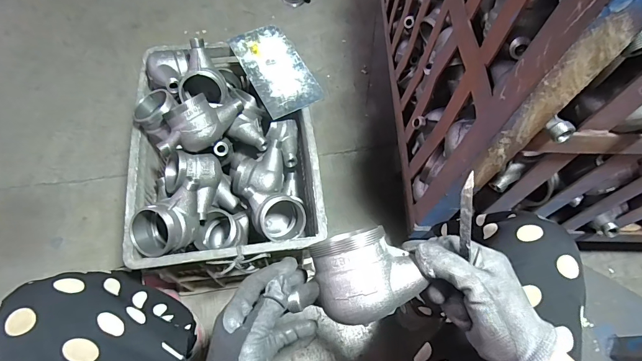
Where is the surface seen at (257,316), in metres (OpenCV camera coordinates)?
(-0.055, 0.117, 0.297)

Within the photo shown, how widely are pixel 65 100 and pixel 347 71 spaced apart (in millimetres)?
1015

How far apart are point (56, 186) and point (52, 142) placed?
19.3cm

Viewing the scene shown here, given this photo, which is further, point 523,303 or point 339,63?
point 339,63

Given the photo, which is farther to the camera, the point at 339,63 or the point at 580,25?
the point at 339,63

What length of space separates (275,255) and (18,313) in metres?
0.325

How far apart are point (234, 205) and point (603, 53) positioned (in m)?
0.645

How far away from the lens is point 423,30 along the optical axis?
0.791 metres

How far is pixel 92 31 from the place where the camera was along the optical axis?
4.408 ft

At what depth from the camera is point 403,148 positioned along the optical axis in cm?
87.0

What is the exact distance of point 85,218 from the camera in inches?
39.97

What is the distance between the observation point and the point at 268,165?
721 mm

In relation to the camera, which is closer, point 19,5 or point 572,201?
point 572,201

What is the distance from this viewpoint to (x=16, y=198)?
1.060 m

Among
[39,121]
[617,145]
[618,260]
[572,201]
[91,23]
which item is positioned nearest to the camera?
[617,145]

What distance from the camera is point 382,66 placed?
122.0 cm

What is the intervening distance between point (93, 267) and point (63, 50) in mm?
910

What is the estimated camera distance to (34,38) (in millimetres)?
1402

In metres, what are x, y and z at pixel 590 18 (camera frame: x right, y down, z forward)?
(0.232, -0.139, 0.298)

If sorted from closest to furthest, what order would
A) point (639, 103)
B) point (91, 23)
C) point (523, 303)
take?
point (523, 303), point (639, 103), point (91, 23)

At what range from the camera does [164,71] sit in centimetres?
73.3

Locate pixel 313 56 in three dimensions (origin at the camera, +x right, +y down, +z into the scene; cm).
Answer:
(-2.8, -45.0, 125.4)

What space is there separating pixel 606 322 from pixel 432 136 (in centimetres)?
64.9
